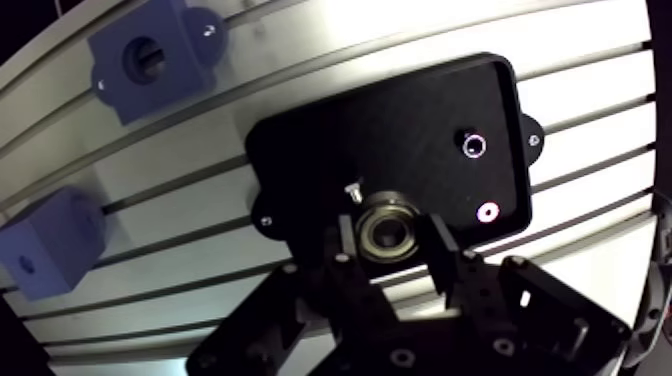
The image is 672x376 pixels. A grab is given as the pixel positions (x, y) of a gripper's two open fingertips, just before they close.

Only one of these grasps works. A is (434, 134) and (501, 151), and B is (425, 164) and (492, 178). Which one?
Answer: A

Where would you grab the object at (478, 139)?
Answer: [[451, 162], [486, 122]]

